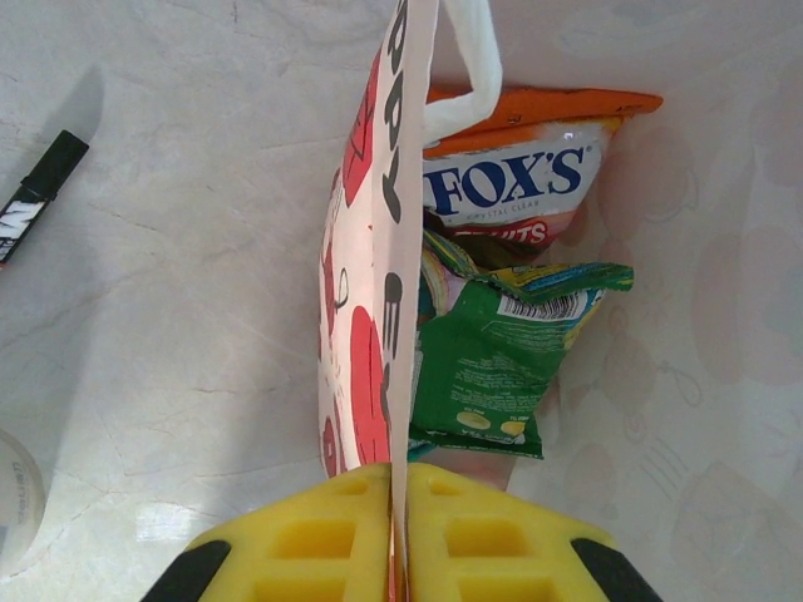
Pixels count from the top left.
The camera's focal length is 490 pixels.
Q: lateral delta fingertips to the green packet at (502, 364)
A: The horizontal offset in the image from the tool tip to the green packet at (502, 364) is 1.9 inches right.
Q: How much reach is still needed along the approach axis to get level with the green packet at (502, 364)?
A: Along the tool axis, the green packet at (502, 364) sits beyond the tool tip by 4.9 inches.
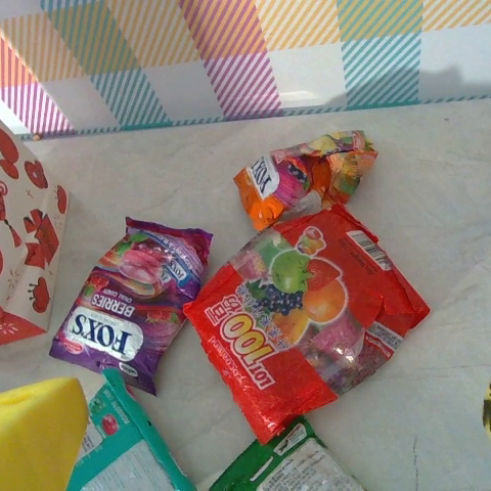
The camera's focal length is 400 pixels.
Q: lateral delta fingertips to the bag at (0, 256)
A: The horizontal offset in the image from the tool tip to the bag at (0, 256) is 10.6 inches left.
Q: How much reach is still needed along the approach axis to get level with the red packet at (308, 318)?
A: Along the tool axis, the red packet at (308, 318) sits beyond the tool tip by 7.4 inches.
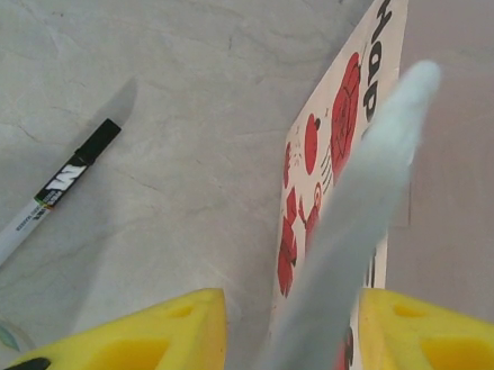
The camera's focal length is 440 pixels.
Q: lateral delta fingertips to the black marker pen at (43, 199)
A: The horizontal offset in the image from the tool tip to the black marker pen at (43, 199) is 7.4 inches left.
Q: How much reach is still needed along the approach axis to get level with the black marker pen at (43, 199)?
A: Along the tool axis, the black marker pen at (43, 199) sits beyond the tool tip by 8.4 inches.
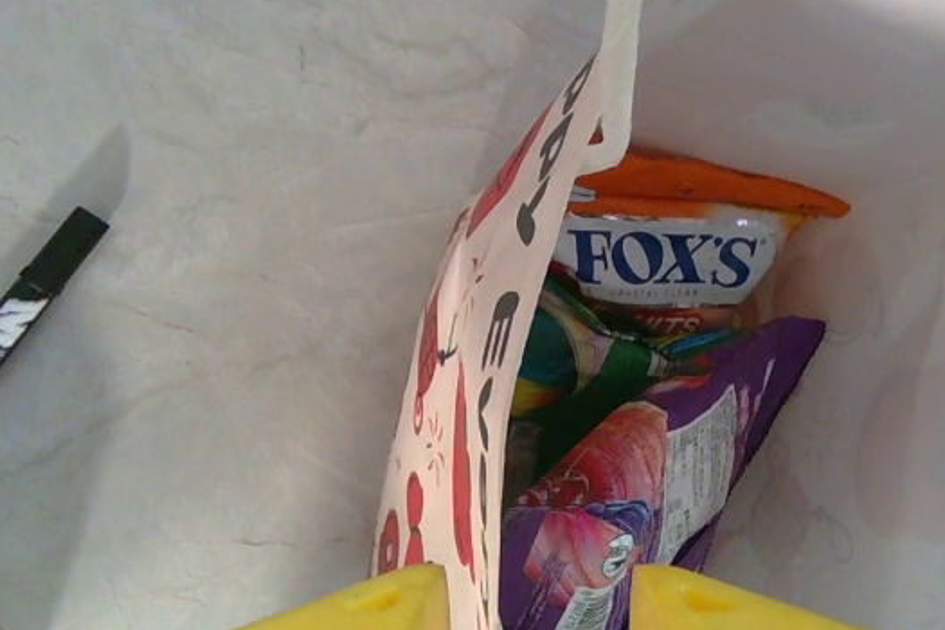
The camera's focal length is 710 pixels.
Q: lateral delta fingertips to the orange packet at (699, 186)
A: The horizontal offset in the image from the tool tip to the orange packet at (699, 186) is 2.2 inches right.
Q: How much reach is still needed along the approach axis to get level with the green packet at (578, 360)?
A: Along the tool axis, the green packet at (578, 360) sits beyond the tool tip by 6.1 inches.
